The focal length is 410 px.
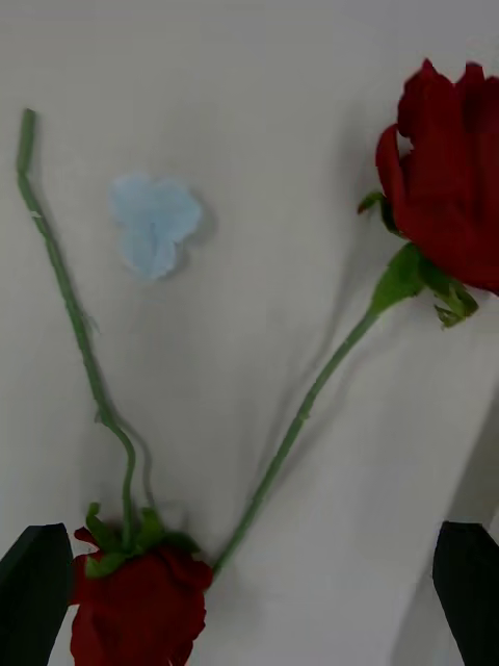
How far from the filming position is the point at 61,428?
254mm

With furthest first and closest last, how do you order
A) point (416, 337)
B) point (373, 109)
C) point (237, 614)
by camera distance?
point (237, 614) > point (416, 337) > point (373, 109)

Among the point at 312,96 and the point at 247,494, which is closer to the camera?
the point at 312,96

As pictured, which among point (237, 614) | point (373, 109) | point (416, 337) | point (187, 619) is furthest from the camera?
point (237, 614)

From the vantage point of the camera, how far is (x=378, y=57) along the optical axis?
16.3 cm

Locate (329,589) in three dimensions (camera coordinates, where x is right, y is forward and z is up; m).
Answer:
(0.051, 0.243, -0.153)

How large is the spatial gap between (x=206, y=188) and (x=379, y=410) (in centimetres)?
13.8

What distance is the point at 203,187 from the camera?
0.633ft

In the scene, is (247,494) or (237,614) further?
(237,614)

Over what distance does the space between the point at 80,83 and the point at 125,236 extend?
0.073 meters

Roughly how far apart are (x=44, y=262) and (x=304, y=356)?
15.0cm

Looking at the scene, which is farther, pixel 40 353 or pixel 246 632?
pixel 246 632

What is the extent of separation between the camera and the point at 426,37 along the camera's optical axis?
0.517 ft

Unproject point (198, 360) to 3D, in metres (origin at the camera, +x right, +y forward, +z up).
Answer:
(-0.025, 0.220, -0.014)

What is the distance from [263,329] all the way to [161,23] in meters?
0.145

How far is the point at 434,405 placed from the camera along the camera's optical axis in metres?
0.198

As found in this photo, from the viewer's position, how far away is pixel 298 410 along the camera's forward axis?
214mm

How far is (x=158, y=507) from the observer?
254 millimetres

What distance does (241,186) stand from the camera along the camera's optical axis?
7.45 inches

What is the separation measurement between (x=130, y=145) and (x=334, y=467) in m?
0.194

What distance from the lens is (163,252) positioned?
0.205m

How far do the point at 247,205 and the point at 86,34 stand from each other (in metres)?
0.107

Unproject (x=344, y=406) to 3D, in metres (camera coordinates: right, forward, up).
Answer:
(0.051, 0.208, -0.037)
